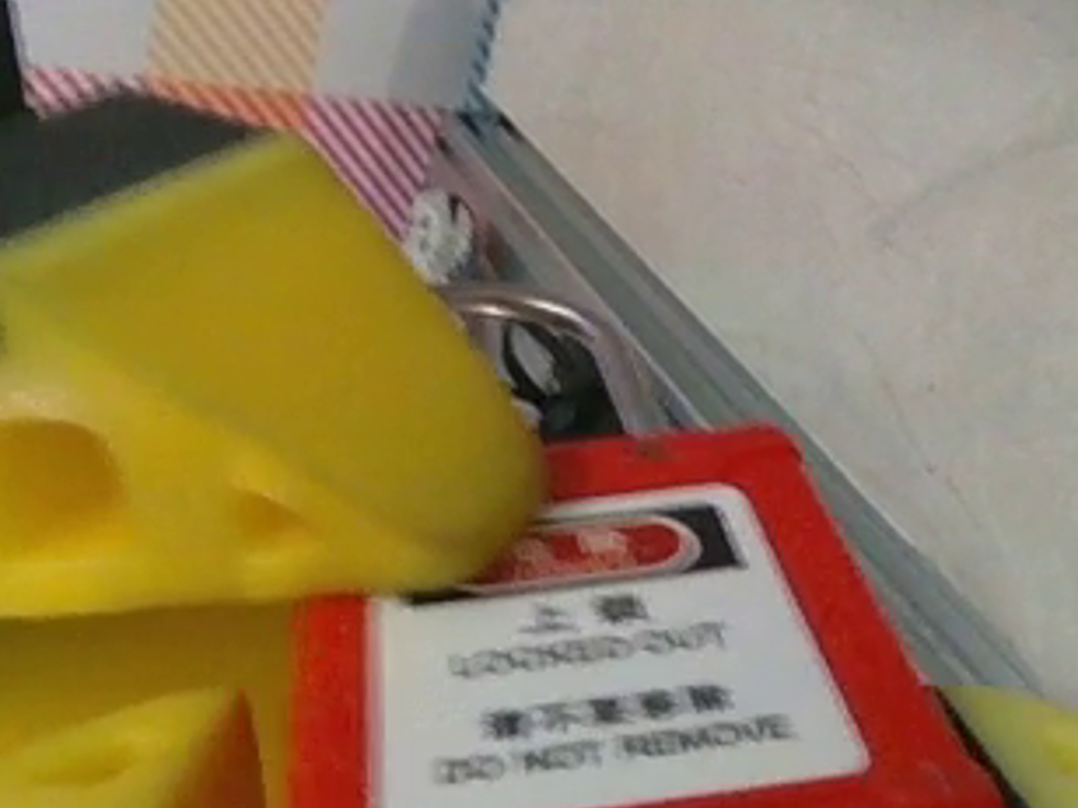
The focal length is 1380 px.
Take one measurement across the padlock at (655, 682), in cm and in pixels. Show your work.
Real span ~ 3.6 cm
Opposite edges: (299, 682), (918, 682)
Span in the image = 918 - 299 = 619 px
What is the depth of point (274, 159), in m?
0.097
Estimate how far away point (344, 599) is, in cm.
8.9
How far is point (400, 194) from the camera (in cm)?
77.6
